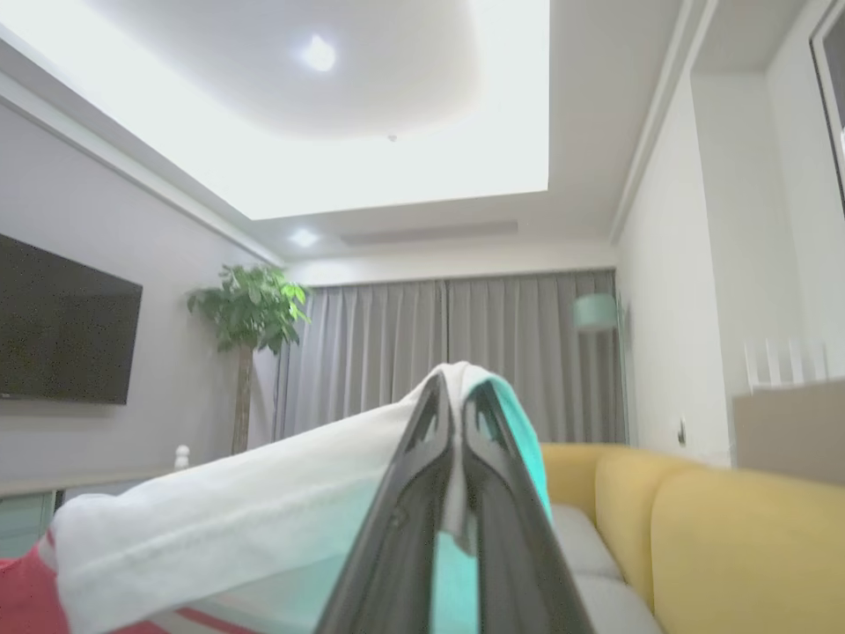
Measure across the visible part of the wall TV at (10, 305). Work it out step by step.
True size: about 69.6 cm
Endpoints: (4, 396), (16, 240)
Size in the image = sqrt((16 - 4)^2 + (396 - 240)^2) = 156 px
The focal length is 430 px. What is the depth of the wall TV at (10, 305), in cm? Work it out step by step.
Depth = focal length * true size / size in the image = 430 * 69.6 / 156 = 191.8 cm
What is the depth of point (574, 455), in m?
2.47
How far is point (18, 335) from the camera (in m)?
1.86
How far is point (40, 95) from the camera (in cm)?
203.2
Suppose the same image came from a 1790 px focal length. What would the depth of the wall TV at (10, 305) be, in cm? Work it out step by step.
Depth = focal length * true size / size in the image = 1790 * 69.6 / 156 = 798.6 cm
